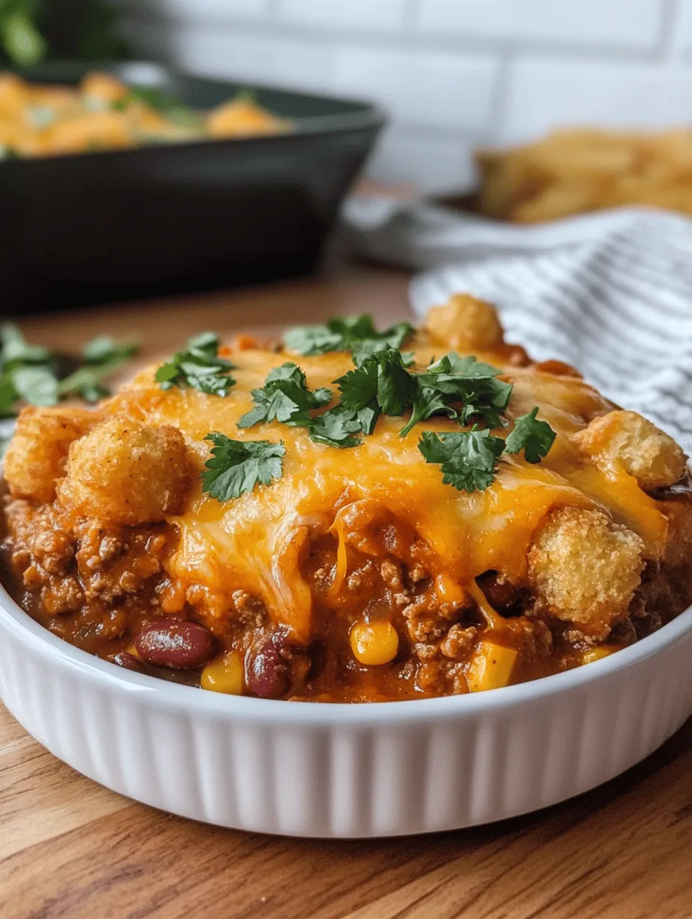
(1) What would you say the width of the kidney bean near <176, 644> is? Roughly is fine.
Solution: 0.01 meters.
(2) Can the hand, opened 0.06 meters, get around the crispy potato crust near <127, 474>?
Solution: Yes.
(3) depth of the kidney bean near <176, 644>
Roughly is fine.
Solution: 0.30 meters.
